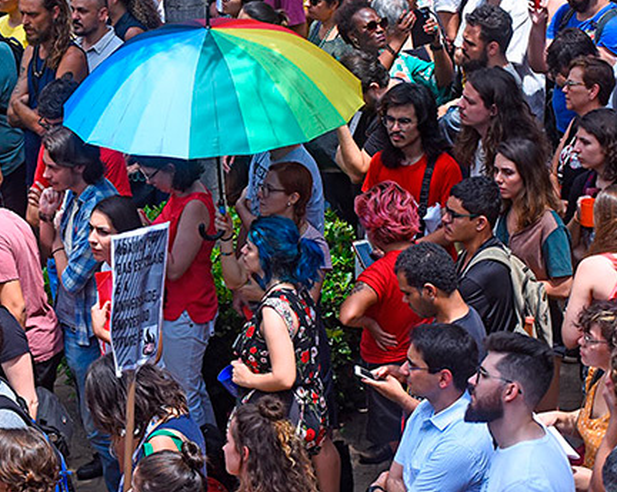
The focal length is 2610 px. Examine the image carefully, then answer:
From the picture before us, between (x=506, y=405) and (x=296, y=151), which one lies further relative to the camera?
(x=296, y=151)

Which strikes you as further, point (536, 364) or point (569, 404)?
point (569, 404)

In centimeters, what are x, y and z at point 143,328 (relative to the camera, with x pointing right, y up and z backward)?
(-73, -37, -1162)

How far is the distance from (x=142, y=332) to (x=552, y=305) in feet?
18.0

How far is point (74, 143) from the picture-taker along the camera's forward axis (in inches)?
584

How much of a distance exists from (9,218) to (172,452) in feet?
16.1

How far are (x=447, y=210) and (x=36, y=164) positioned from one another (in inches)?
234

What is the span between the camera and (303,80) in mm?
14029

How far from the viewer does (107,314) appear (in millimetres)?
14209

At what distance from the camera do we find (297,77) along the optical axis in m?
14.0

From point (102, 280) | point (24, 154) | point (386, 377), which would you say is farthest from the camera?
point (24, 154)

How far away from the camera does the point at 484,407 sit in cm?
972

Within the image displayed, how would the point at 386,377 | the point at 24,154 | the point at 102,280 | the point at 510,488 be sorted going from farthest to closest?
the point at 24,154
the point at 102,280
the point at 386,377
the point at 510,488

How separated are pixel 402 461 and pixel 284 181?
348 cm

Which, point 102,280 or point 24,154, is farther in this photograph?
point 24,154

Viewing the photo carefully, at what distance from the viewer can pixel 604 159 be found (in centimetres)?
1456

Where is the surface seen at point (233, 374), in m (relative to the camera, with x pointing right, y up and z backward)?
(-0.36, -0.62, -12.53)

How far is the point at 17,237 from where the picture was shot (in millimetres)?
14614

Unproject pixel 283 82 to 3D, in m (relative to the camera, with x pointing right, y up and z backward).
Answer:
(-0.13, 0.86, -13.76)

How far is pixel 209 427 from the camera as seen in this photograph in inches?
550

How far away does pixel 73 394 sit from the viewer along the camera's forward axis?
59.5 feet

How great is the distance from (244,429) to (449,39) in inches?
395

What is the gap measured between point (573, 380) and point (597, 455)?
23.7ft
